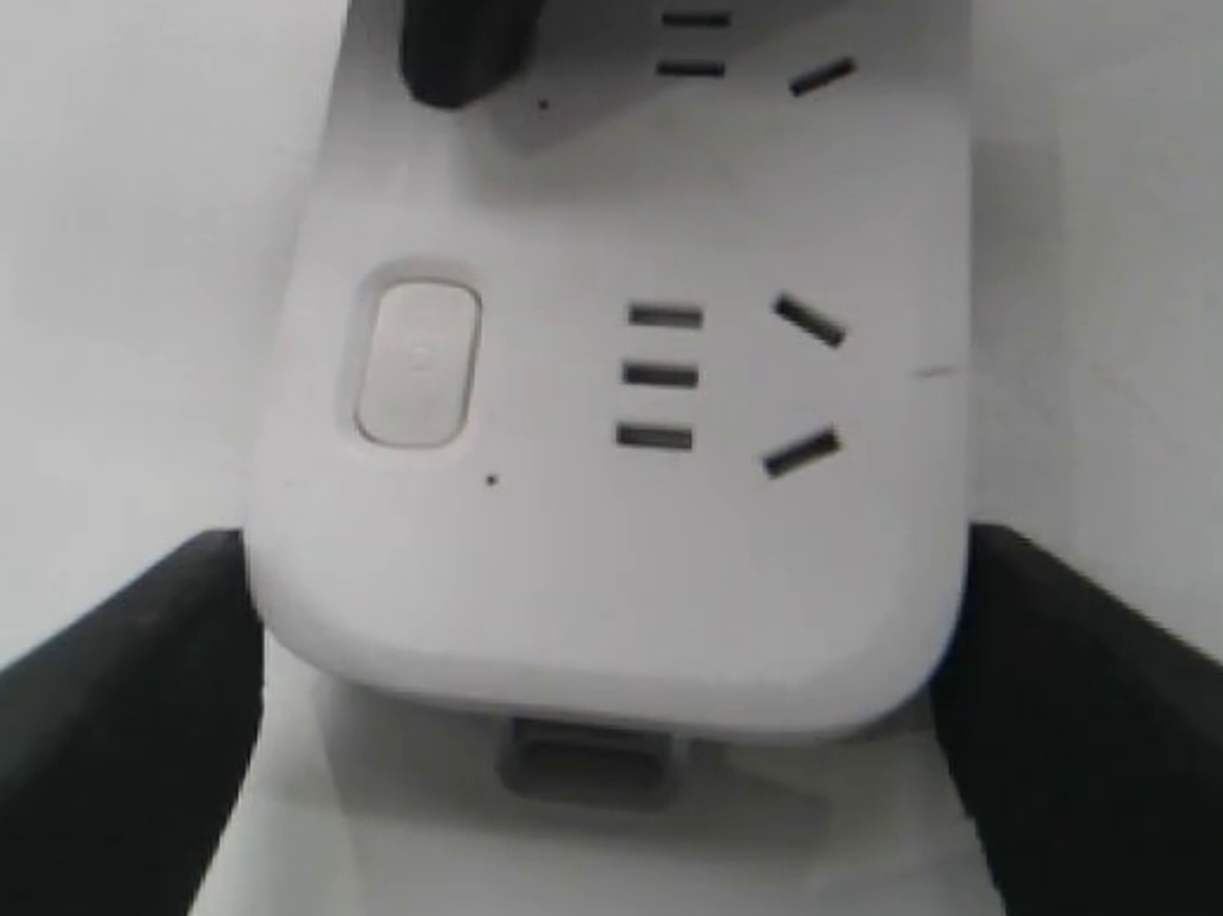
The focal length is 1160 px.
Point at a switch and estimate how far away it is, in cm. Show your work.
Location: (411, 407)
Edges: (405, 446), (432, 283)
Span in the image = √((432 − 405)² + (446 − 283)²) = 165 px
Actual span ≈ 1.7 cm
Depth = focal length × actual span / span in the image = 1160 × 1.7 / 165 = 12.0 cm
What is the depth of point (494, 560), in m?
0.110
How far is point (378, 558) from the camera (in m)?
0.111
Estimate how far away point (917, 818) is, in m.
0.127
